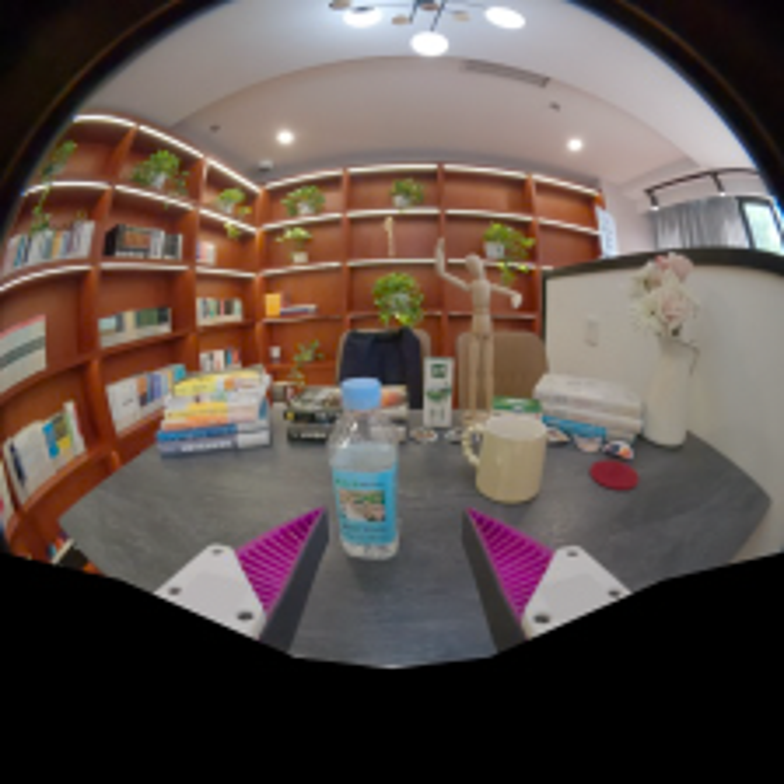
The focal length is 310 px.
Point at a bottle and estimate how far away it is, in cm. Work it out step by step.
Position in the image: (362, 446)
Endpoints: (334, 469), (397, 469)
Apparent size = 397 - 334 = 63 px
Physical size ≈ 4.2 cm
Distance from the camera = focal length · physical size / apparent size = 310 · 4.2 / 63 = 20.7 cm
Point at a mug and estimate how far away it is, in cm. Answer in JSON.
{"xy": [509, 463], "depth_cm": 28.2}
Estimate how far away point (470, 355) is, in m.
0.46
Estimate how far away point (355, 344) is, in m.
1.07
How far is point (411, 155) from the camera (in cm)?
201.4
